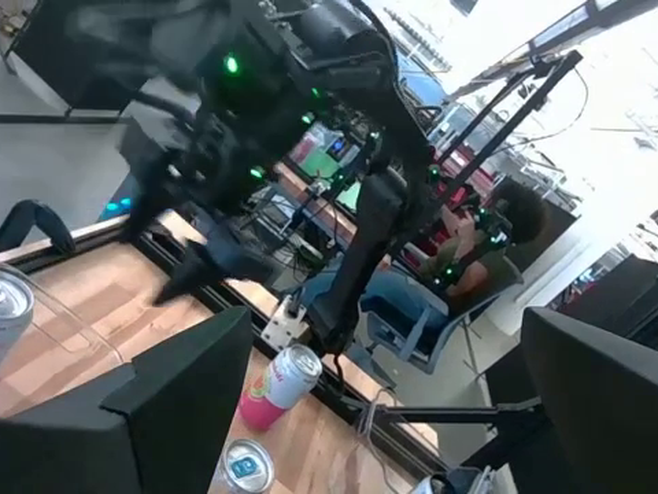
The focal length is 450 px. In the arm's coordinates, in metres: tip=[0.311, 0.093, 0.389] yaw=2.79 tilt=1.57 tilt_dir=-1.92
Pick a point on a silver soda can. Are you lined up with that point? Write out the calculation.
Silver soda can: pixel (244, 468)
Going straight down, the gripper lands: below the image
Offset right in the image ≈ 0.076 m
Offset up in the image ≈ 0.207 m
Image right, in the arm's axes = (cos(yaw), sin(yaw)) = (cos(2.79), sin(2.79)) = (-0.939, 0.344)
Image up, in the arm's axes = (-sin(yaw), cos(yaw)) = (-0.344, -0.939)
Move = offset right × image right + offset up × image up = 0.076 × (-0.939, 0.344) + 0.207 × (-0.344, -0.939) = (-0.143, -0.168) m
Target = tip + move = (0.311, 0.093) + (-0.143, -0.168) = (0.168, -0.075) m
Length of the move = √((-0.143)² + (-0.168)²) = 0.221 m
Lined up (within 0.02 m)? 0.221 ≥ 0.02, so no
